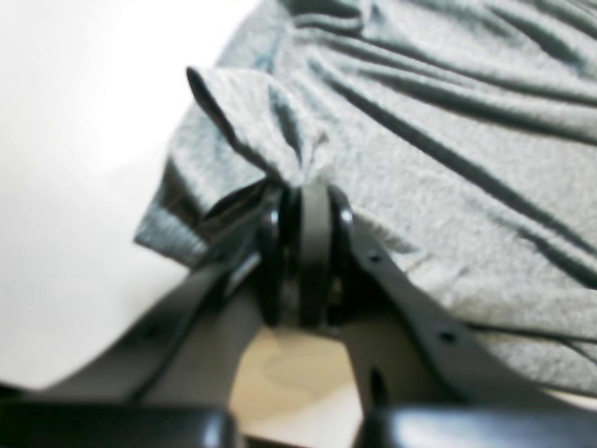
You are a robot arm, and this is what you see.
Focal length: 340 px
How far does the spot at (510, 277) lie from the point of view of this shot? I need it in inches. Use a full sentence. Relative to the camera, the spot at (510, 277) sits at a depth of 9.1in.
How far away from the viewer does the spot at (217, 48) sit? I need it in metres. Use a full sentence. Along the camera's viewing axis, the spot at (217, 48) is 0.238m out.
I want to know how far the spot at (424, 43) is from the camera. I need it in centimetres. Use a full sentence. The distance from the camera to the spot at (424, 43) is 26.2cm.
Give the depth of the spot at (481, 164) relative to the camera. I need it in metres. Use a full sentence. Seen from the camera, the spot at (481, 164) lies at a depth of 0.246m.
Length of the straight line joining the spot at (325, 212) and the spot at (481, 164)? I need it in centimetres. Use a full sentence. The vector from the spot at (325, 212) to the spot at (481, 164) has a length of 19.5cm.
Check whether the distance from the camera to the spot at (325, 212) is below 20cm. Yes.
